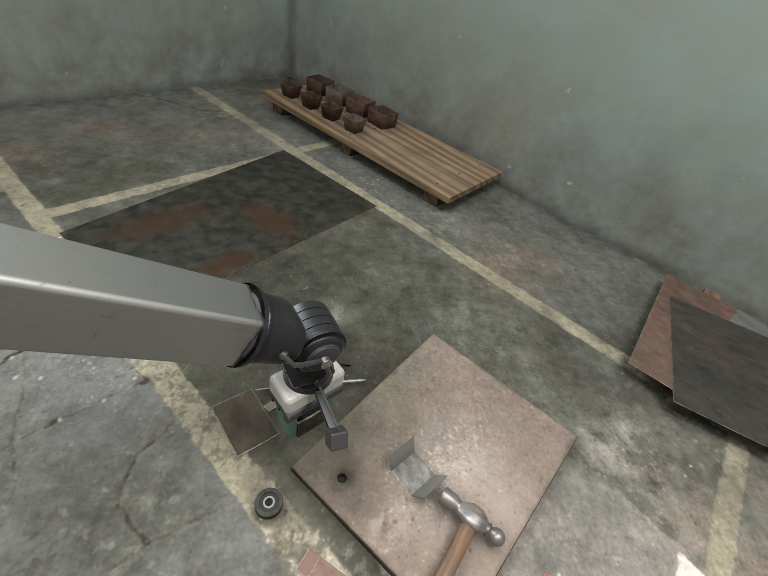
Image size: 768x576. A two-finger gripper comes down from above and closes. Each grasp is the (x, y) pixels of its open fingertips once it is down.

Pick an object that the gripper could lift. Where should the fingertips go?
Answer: [[247, 509], [290, 501]]

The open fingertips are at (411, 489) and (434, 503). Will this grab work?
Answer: Yes

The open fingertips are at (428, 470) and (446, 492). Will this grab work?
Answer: Yes

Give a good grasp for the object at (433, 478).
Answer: [[420, 480], [436, 499]]

